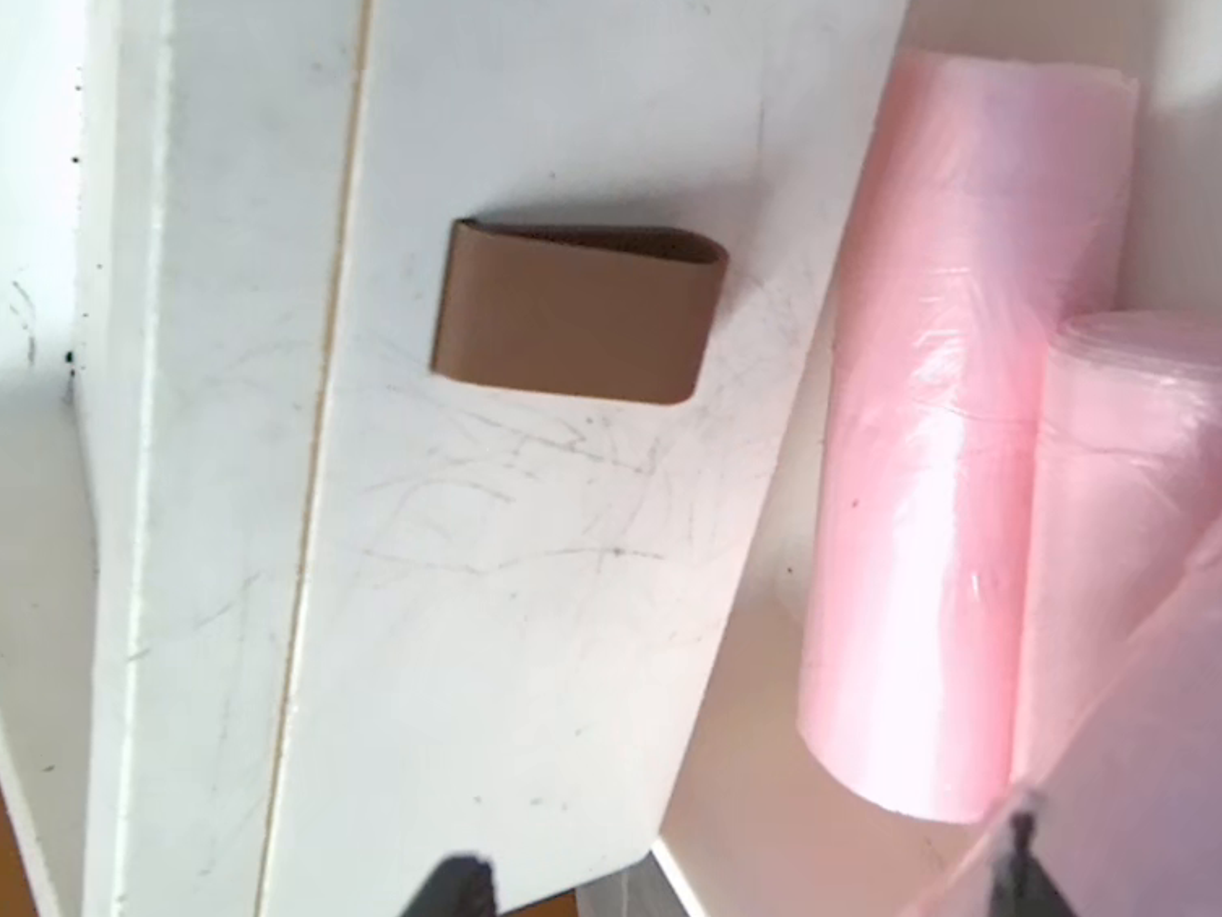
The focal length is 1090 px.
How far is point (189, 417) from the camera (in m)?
0.13
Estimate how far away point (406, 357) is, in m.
0.14
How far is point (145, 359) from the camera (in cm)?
12.3
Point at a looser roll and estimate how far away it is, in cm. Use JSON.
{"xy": [1178, 401], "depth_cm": 15.2}
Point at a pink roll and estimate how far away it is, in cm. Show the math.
Position in the image: (995, 184)
Edge pixels: (865, 796), (1020, 64)
Apparent size = √((1020 - 865)² + (796 - 64)²) = 748 px
Real size ≈ 12.5 cm
Distance = focal length × real size / apparent size = 1090 × 12.5 / 748 = 18.2 cm
